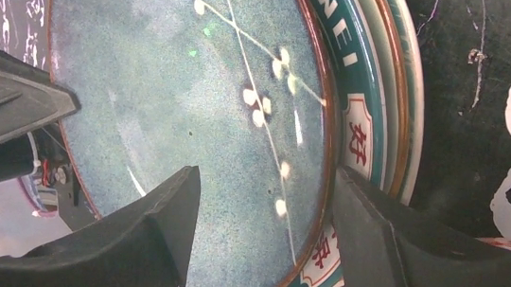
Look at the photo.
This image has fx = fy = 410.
Prompt: Does the dark teal plate at (171, 73) lie on the left-hand or right-hand side of the gripper?
Response: Left

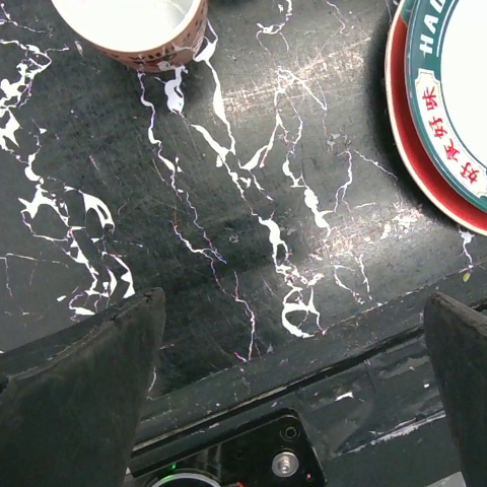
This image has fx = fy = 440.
Prompt: Does the terracotta mug at (147, 32) lie on the left-hand or right-hand side of the gripper?
Response: Left

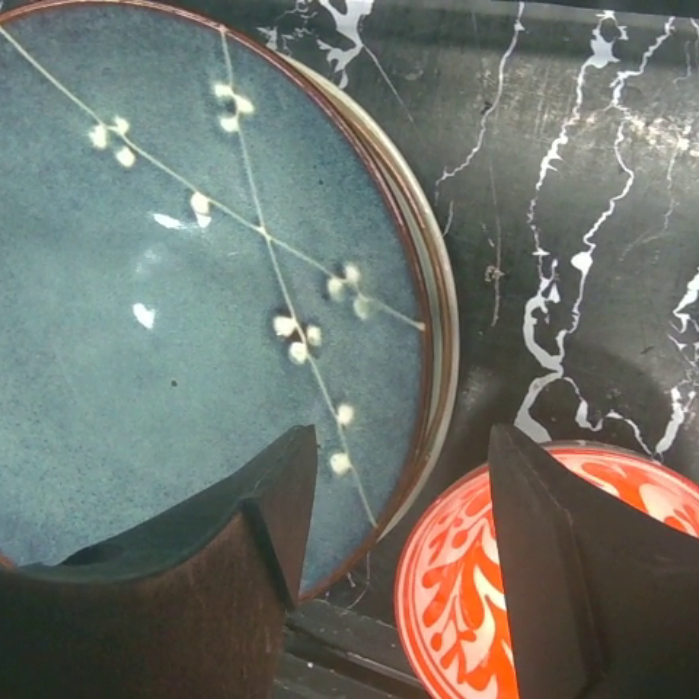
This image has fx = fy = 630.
Prompt: Does the dark teal plate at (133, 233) lie on the left-hand or right-hand side of the gripper?
Response: Left

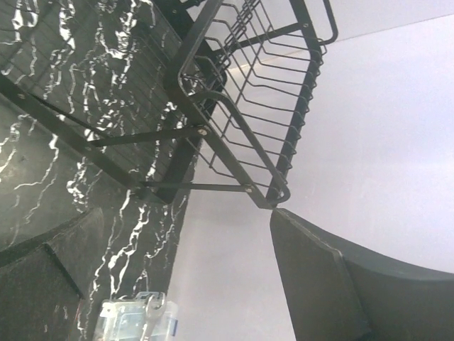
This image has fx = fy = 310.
Prompt: Does the dish rack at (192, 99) lie on the left-hand or right-hand side of the gripper?
Response: Right

